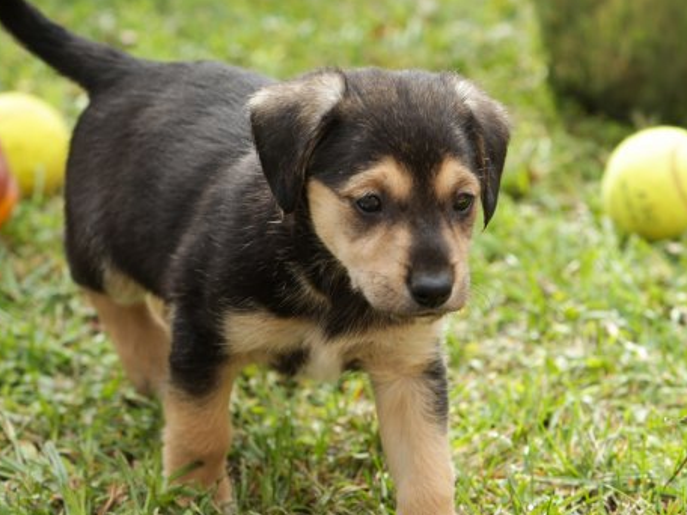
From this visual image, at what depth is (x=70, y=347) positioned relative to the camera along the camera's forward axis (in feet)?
13.2

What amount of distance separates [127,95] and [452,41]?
99.6 inches

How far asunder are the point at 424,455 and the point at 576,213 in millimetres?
1790

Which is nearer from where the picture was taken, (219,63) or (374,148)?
(374,148)

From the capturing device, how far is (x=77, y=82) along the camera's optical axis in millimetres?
3701

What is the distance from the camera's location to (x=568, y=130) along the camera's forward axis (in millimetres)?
5251

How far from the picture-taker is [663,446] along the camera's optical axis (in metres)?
3.44

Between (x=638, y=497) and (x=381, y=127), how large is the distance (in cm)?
109

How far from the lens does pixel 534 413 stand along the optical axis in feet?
11.8

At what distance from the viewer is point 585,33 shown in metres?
5.14

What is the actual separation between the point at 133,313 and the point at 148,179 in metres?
0.51

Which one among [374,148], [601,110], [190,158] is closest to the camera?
[374,148]

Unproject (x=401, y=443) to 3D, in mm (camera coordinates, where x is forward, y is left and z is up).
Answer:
(3125, -124, -397)

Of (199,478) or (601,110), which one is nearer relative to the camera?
(199,478)

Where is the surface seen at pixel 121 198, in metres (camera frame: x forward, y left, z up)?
(3.43, 0.52, 0.14)

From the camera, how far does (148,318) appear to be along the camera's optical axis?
380cm

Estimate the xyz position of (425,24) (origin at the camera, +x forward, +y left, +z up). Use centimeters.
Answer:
(604, -34, 96)

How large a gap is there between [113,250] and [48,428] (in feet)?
1.65

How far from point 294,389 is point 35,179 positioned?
4.58ft

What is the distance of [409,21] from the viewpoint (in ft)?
19.8

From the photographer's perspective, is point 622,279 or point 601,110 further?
point 601,110

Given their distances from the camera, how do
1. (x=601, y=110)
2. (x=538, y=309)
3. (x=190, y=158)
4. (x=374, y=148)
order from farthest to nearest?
(x=601, y=110)
(x=538, y=309)
(x=190, y=158)
(x=374, y=148)

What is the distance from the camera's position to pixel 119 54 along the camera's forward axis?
12.1ft
